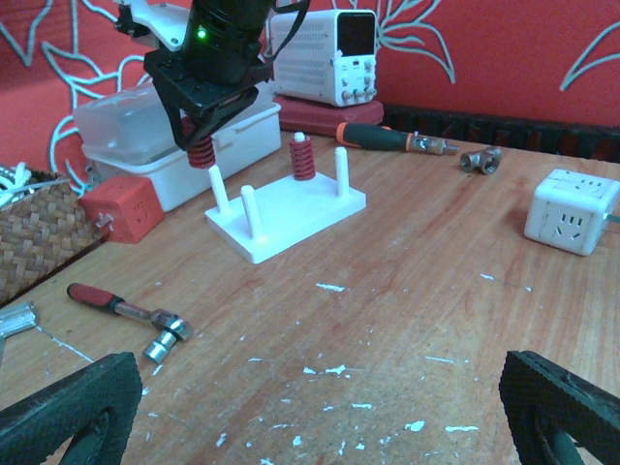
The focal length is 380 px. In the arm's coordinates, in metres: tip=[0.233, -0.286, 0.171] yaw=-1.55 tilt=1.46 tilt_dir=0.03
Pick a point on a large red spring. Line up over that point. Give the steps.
Large red spring: pixel (302, 155)
Spot straight below the gripper: below the picture
Offset right in the picture: about -0.031 m
Offset up in the picture: about 0.399 m
Picture right, in the arm's axes = (cos(yaw), sin(yaw)) = (cos(-1.55), sin(-1.55)) = (0.021, -1.000)
Picture up, in the arm's axes = (-sin(yaw), cos(yaw)) = (1.000, 0.021)
Move = offset right * picture right + offset up * picture up = -0.031 * (0.021, -1.000) + 0.399 * (1.000, 0.021) = (0.398, 0.039) m
Target = tip + move = (0.233, -0.286) + (0.398, 0.039) = (0.631, -0.247) m
Distance to move = sqrt(0.398^2 + 0.039^2) = 0.400 m
Lined up to begin with (within 0.02 m)? 0.400 >= 0.02, so no
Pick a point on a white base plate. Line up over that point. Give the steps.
White base plate: pixel (295, 208)
Spot straight below the gripper: below the picture
Offset right in the picture: about -0.042 m
Offset up in the picture: about 0.329 m
Picture right, in the arm's axes = (cos(yaw), sin(yaw)) = (cos(-1.55), sin(-1.55)) = (0.021, -1.000)
Picture up, in the arm's axes = (-sin(yaw), cos(yaw)) = (1.000, 0.021)
Move = offset right * picture right + offset up * picture up = -0.042 * (0.021, -1.000) + 0.329 * (1.000, 0.021) = (0.328, 0.049) m
Target = tip + move = (0.233, -0.286) + (0.328, 0.049) = (0.561, -0.237) m
Distance to move = sqrt(0.328^2 + 0.049^2) = 0.332 m
Lined up to begin with (within 0.02 m)? 0.332 >= 0.02, so no
